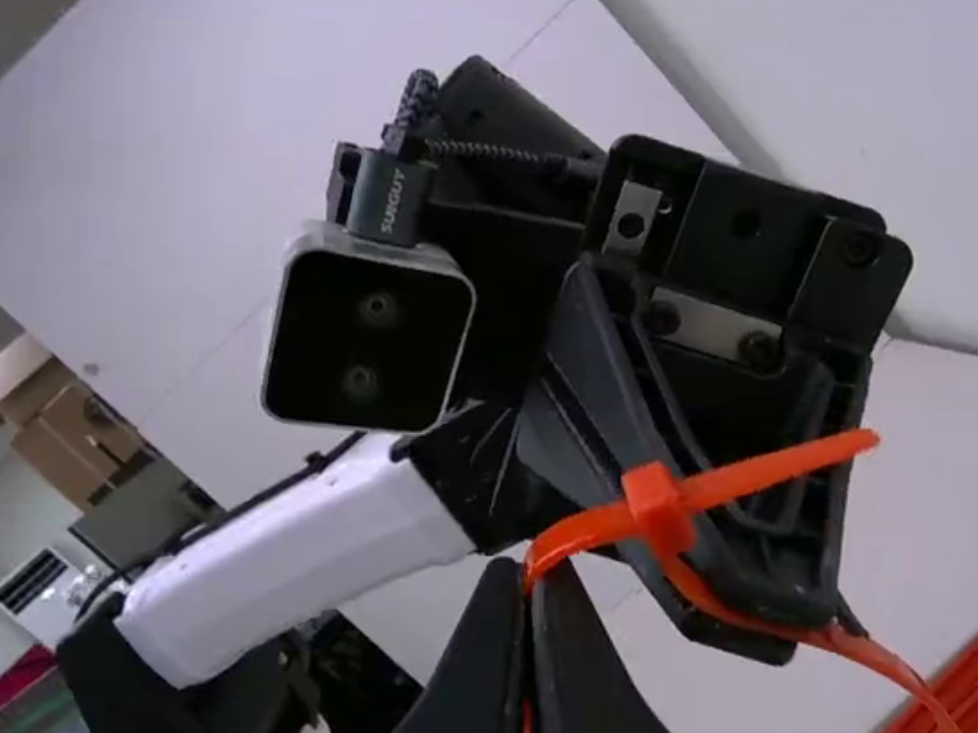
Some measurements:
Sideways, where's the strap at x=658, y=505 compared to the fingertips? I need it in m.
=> 0.016 metres right, approximately.
